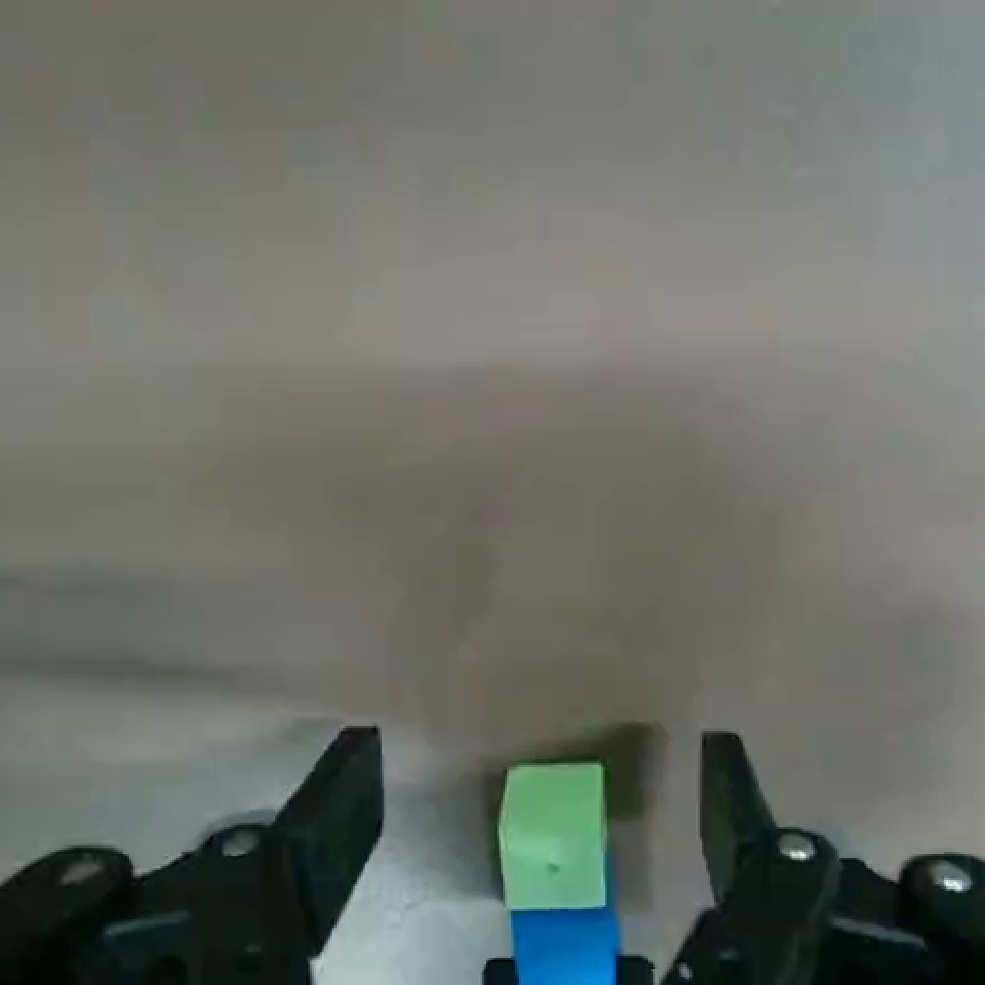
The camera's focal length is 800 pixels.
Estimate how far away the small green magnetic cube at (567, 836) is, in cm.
14.2
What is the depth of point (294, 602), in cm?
15.5
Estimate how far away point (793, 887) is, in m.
0.094
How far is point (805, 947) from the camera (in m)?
0.077
